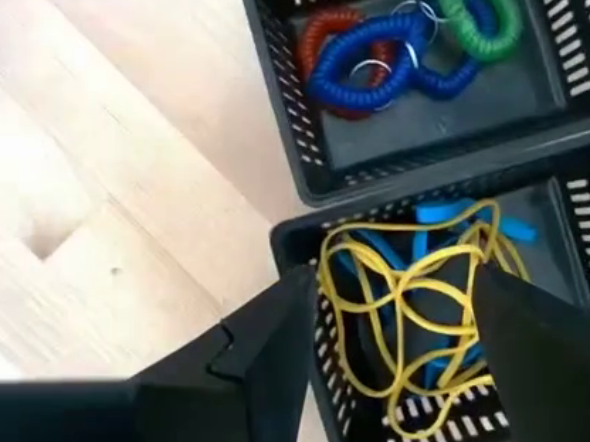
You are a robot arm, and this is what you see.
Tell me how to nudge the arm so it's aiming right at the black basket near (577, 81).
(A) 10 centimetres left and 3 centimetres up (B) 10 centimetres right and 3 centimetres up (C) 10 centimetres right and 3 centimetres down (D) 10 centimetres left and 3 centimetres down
(B) 10 centimetres right and 3 centimetres up
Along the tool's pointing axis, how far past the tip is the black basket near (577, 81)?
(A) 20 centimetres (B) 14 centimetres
(B) 14 centimetres
